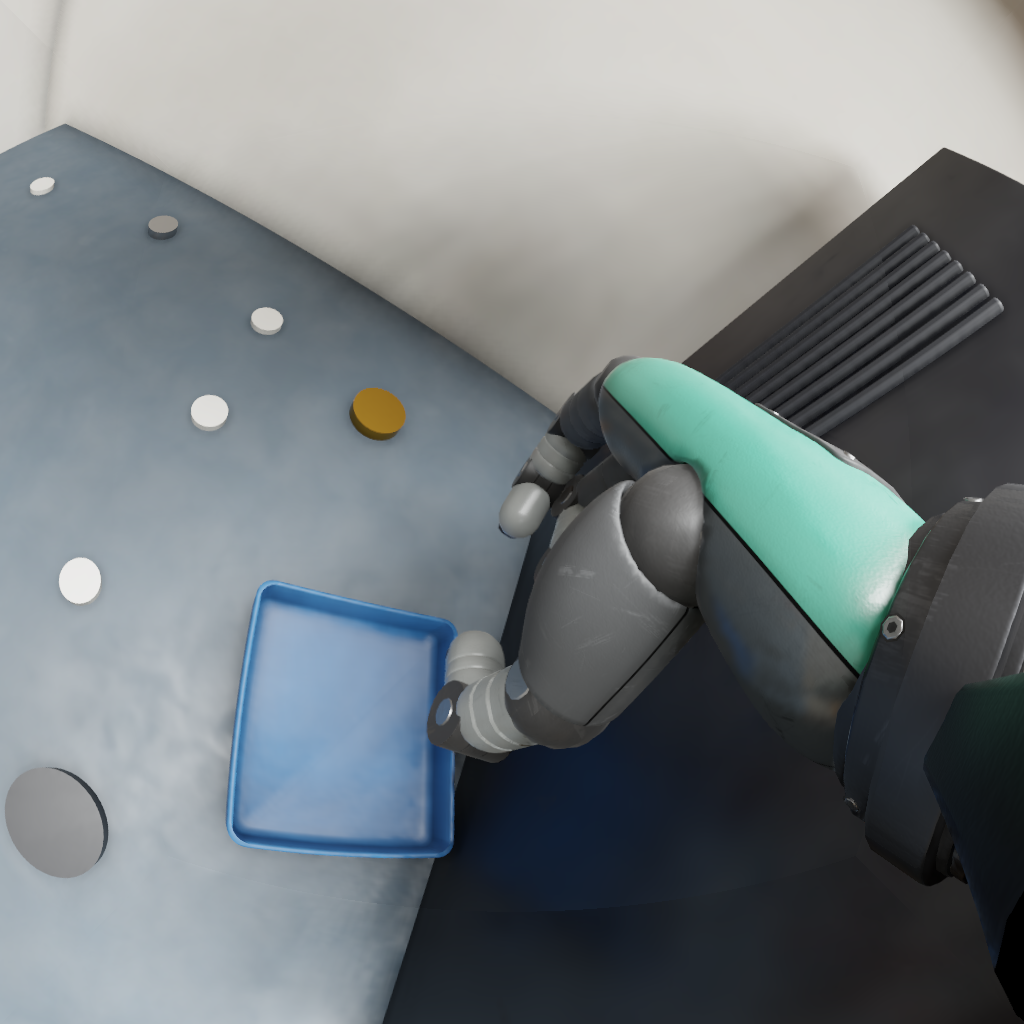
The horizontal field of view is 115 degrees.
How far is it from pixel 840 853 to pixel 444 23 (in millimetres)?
475

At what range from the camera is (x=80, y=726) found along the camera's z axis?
6.98 inches

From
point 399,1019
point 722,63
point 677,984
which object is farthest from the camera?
point 722,63

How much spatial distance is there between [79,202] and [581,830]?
0.601 metres

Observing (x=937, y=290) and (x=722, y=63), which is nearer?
(x=937, y=290)

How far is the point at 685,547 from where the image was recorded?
0.296ft

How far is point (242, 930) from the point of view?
17.3 centimetres

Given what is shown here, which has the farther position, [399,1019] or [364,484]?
[364,484]

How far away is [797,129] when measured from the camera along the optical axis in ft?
0.790

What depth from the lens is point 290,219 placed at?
1.270ft

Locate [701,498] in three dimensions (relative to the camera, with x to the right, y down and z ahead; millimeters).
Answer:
(36, -3, 92)

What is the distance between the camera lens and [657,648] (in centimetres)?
10.1

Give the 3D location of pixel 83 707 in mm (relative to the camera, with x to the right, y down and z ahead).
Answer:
(-221, 101, 183)

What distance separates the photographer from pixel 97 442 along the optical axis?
241 mm

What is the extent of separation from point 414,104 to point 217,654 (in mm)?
399

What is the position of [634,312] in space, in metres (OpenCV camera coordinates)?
(0.102, -0.166, 0.393)

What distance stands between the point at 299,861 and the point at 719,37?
0.555 metres

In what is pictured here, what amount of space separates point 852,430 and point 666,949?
0.194m

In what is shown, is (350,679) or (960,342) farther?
(350,679)

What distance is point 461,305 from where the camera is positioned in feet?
1.404

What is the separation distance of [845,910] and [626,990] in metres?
0.077

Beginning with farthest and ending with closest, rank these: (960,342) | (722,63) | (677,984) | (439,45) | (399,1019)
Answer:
(439,45) > (722,63) > (399,1019) > (960,342) > (677,984)

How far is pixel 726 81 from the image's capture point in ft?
0.761
